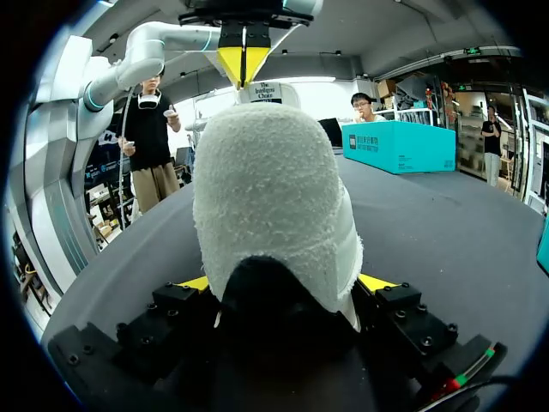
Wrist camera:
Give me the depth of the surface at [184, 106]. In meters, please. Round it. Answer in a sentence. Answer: The range from the camera to the surface at [184, 106] is 3.80 meters.
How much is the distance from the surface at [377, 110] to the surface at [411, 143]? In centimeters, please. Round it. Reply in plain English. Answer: Straight-line distance, the surface at [377, 110] to the surface at [411, 143]: 501 centimeters.
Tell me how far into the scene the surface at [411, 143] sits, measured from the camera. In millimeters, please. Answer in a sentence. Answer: In this image, the depth of the surface at [411, 143] is roughly 368 millimeters.
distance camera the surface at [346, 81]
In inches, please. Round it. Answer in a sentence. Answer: The surface at [346, 81] has a depth from the camera of 153 inches.
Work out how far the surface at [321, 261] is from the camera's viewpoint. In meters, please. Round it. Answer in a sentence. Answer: The distance between the lens and the surface at [321, 261] is 0.06 meters.
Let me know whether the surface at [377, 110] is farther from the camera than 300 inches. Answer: no
